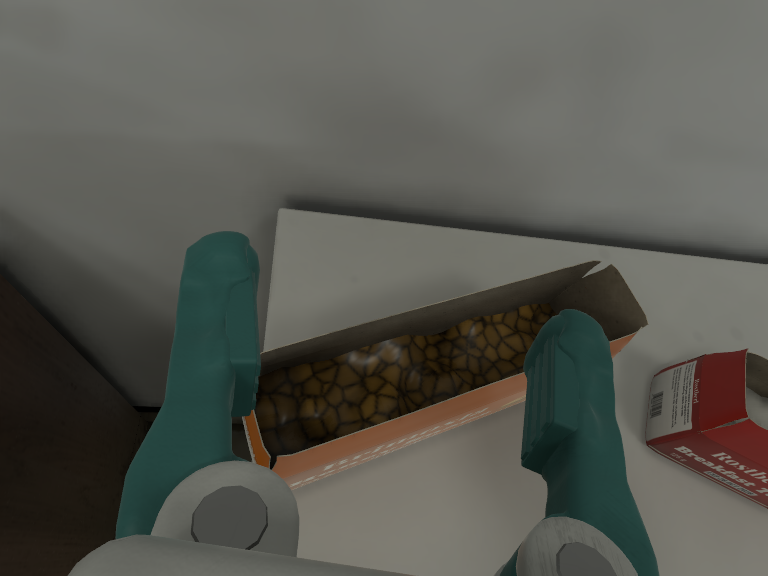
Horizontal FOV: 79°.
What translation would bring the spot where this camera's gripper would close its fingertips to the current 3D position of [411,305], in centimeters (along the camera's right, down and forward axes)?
(1.7, 0.9, 23.2)

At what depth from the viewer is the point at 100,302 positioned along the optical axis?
1.772 feet

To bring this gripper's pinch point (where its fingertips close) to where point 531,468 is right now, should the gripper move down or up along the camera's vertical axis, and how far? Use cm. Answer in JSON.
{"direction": "down", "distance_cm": 3.4}

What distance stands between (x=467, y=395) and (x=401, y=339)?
60 millimetres

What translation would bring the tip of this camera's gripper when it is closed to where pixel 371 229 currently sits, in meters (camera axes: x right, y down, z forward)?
(-0.014, -0.052, 0.257)

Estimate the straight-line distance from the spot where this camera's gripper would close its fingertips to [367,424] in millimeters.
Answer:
128

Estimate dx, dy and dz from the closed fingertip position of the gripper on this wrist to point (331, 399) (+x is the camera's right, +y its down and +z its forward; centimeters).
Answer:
(-3.1, 5.2, 11.4)

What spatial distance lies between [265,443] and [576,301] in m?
0.208

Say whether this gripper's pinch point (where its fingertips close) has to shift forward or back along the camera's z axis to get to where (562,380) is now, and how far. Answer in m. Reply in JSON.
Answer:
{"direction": "back", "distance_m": 0.022}

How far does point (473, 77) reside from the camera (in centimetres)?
28.5

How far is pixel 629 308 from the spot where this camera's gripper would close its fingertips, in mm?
193

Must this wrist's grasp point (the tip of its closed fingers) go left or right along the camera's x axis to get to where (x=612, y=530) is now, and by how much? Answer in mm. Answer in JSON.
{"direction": "right", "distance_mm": 32}

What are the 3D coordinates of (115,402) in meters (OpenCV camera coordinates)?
(-0.463, 0.197, 0.804)

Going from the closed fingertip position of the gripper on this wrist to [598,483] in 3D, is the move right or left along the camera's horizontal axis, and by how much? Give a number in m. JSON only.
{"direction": "right", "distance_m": 0.033}

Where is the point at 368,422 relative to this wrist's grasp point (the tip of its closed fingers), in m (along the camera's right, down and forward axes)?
(-0.012, 0.063, 0.111)

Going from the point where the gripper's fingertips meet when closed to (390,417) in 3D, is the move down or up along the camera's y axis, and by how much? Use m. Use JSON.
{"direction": "down", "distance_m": 0.061}

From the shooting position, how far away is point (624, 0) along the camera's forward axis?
0.246 m

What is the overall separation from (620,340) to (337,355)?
0.150 meters

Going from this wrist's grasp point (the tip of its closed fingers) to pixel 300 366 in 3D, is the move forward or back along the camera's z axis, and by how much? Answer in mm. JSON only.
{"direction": "forward", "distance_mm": 118}

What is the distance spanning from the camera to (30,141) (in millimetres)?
323
